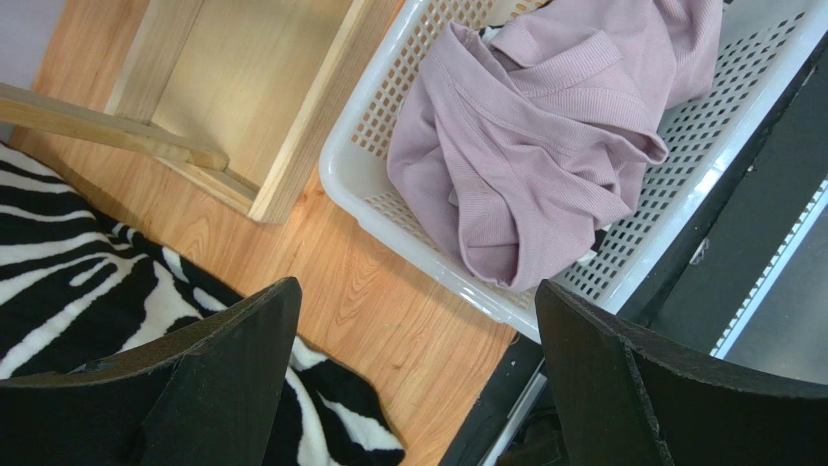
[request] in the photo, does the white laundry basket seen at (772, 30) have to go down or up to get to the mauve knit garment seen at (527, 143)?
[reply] down
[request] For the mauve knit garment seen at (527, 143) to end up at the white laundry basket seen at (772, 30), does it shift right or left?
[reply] right
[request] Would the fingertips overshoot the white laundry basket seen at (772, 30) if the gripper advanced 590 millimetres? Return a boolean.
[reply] true
